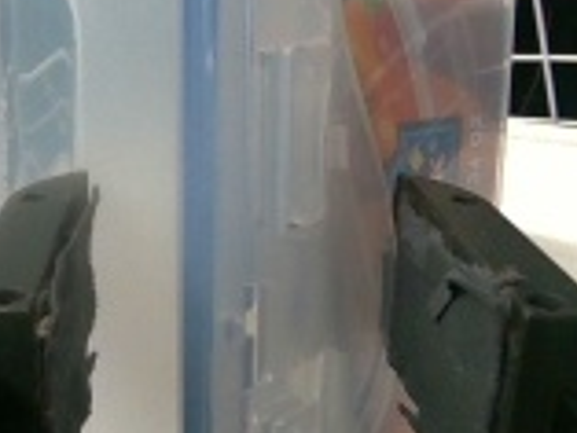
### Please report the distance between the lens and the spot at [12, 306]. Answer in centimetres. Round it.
I'd estimate 7 centimetres.

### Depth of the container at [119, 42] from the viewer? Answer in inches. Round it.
4 inches or so.

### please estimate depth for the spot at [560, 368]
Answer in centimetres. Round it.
Estimated at 8 centimetres.

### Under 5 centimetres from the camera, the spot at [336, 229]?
nope

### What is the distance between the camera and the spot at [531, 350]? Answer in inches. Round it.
It's roughly 3 inches from the lens.

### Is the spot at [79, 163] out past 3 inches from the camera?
yep

